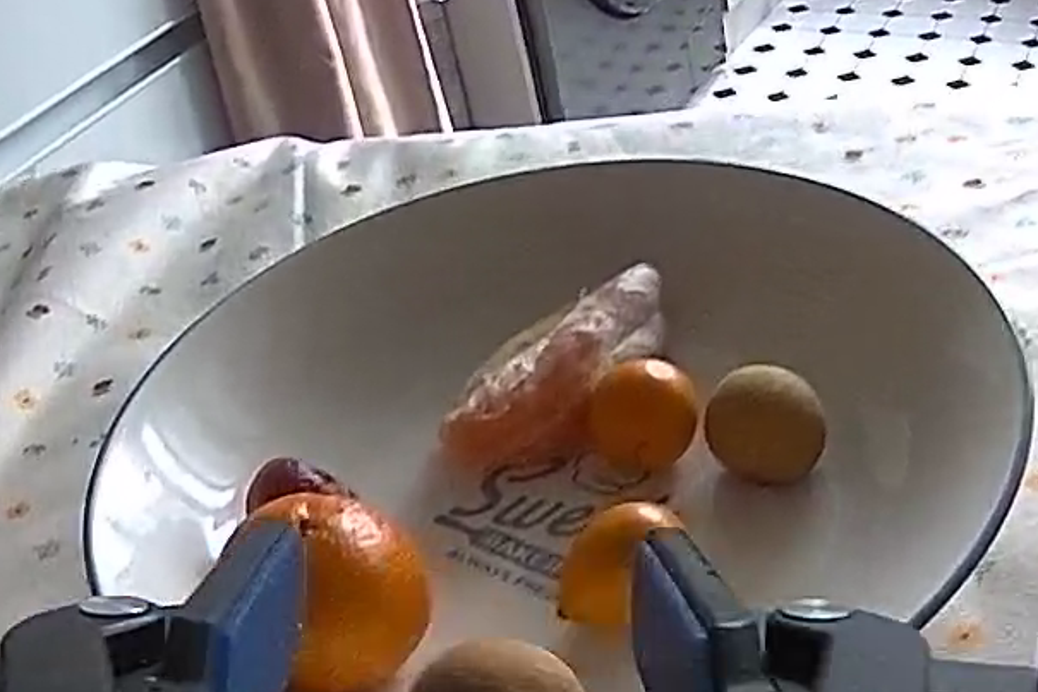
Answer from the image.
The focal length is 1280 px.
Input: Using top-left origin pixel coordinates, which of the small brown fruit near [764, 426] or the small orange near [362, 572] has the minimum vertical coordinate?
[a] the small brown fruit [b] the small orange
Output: [a]
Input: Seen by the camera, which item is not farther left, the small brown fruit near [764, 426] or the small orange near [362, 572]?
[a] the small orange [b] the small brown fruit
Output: [b]
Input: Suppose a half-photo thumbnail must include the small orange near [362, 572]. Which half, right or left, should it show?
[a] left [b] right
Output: [a]
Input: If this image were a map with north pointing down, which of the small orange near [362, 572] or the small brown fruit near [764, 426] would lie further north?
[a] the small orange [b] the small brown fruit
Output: [a]
